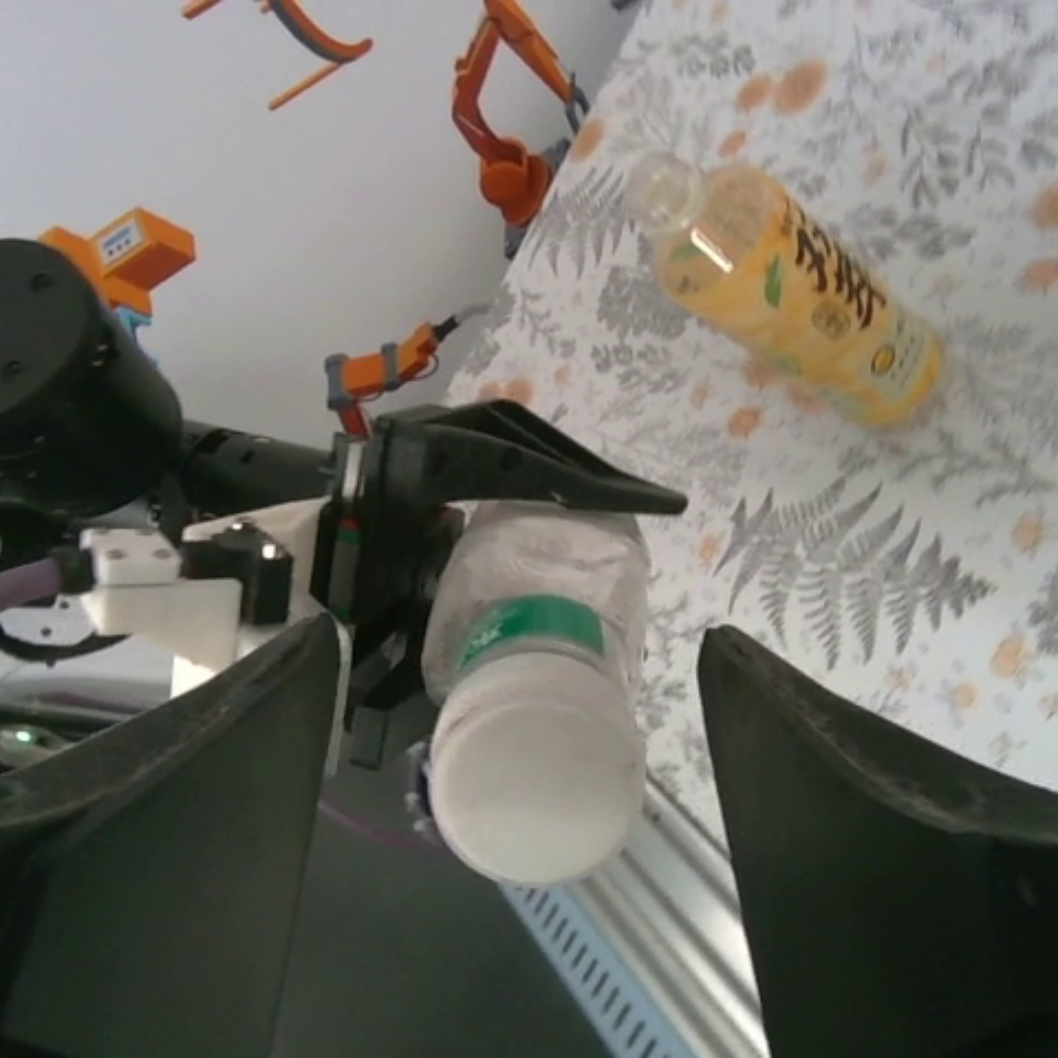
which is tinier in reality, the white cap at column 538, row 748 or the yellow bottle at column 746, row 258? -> the white cap
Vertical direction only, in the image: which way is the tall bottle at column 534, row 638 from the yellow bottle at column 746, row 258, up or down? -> down
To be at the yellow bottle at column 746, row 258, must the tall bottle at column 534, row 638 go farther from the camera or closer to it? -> farther
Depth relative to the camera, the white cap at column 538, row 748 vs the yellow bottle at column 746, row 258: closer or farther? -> closer
